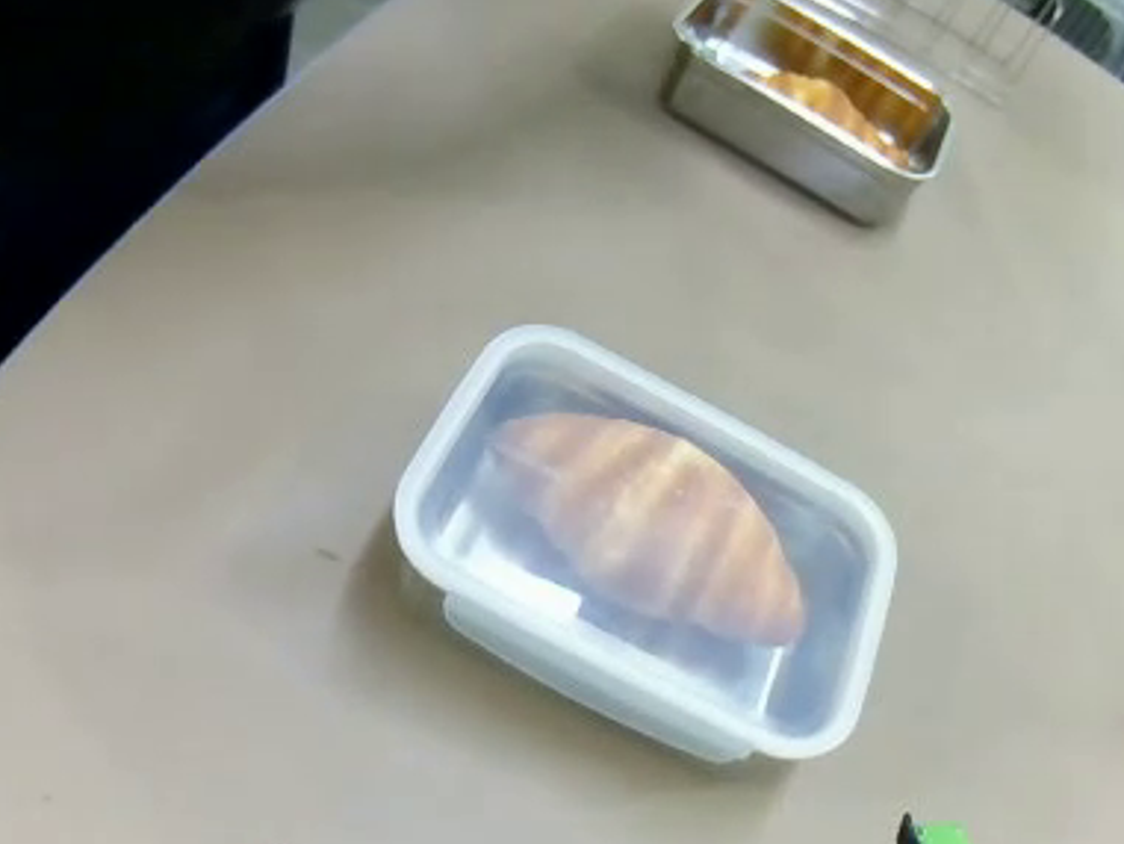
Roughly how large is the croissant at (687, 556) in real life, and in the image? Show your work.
Actual size: about 13.4 cm
Edge pixels: (545, 414), (777, 645)
Size in pixels = sqrt((777 - 545)^2 + (645 - 414)^2) = 327 px
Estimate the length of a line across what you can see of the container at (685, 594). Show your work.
Actual size: about 19.3 cm
Edge pixels: (430, 434), (868, 678)
Size in pixels = sqrt((868 - 430)^2 + (678 - 434)^2) = 501 px
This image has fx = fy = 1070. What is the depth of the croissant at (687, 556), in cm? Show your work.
Distance = focal length * actual size / size in pixels = 1070 * 13.4 / 327 = 43.8 cm
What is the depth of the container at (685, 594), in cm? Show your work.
Distance = focal length * actual size / size in pixels = 1070 * 19.3 / 501 = 41.2 cm
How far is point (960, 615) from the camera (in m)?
0.512
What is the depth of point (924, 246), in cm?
65.5
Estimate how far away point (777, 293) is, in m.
0.583
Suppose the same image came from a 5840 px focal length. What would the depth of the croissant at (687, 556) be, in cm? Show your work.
Distance = focal length * actual size / size in pixels = 5840 * 13.4 / 327 = 239.3 cm
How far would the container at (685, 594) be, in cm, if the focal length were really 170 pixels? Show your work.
Distance = focal length * actual size / size in pixels = 170 * 19.3 / 501 = 6.5 cm
